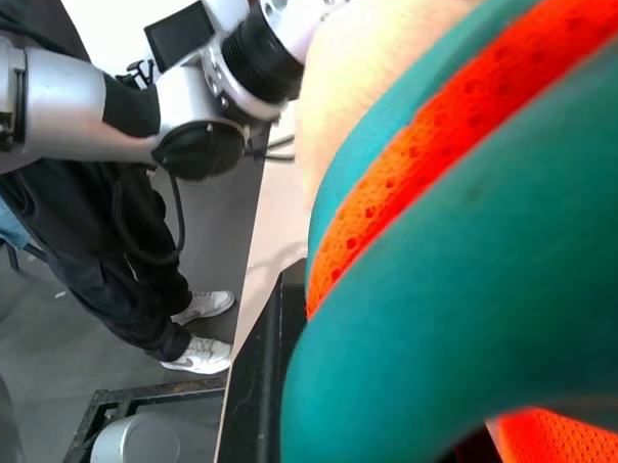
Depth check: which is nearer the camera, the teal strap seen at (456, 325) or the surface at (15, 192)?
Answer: The teal strap seen at (456, 325)
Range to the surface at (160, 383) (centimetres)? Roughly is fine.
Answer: 98 cm
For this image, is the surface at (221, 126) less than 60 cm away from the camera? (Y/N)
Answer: Y
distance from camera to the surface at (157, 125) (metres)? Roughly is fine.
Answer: 0.28 m
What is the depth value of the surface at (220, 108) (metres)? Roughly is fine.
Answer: 0.28 m
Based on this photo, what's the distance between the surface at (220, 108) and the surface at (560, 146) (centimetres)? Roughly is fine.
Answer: 27 cm
